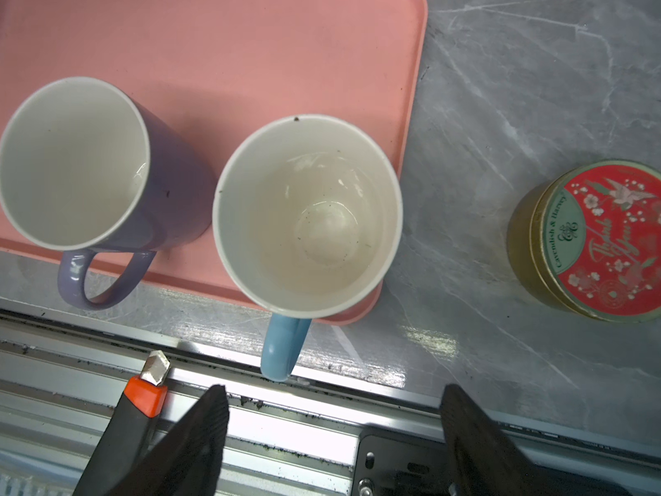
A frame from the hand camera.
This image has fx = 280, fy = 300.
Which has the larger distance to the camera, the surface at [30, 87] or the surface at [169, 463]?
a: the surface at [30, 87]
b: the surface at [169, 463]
a
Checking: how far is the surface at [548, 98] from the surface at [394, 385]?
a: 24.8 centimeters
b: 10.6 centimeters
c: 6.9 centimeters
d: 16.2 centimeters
a
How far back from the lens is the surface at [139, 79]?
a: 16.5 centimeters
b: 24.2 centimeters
b
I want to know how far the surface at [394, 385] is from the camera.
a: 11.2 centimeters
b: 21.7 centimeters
b
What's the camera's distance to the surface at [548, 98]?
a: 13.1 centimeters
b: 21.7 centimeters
b
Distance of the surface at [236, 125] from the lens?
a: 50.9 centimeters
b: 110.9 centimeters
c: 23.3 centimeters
c
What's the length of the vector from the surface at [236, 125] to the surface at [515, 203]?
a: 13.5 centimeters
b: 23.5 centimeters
b
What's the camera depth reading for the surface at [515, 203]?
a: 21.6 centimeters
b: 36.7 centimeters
a
